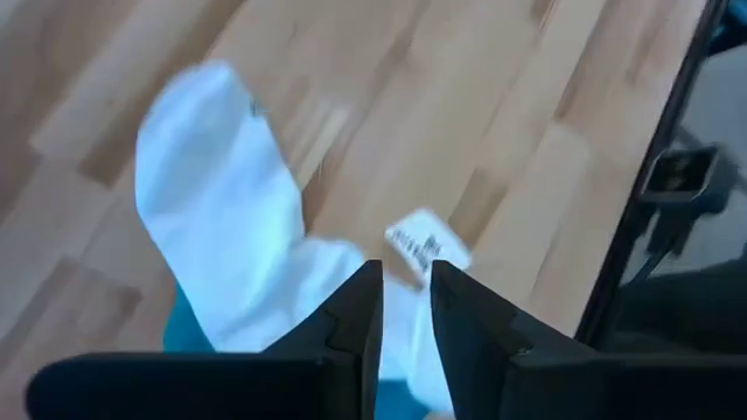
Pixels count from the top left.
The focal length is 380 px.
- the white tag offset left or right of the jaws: 0.018 m to the right.
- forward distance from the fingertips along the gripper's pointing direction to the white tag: 0.124 m.
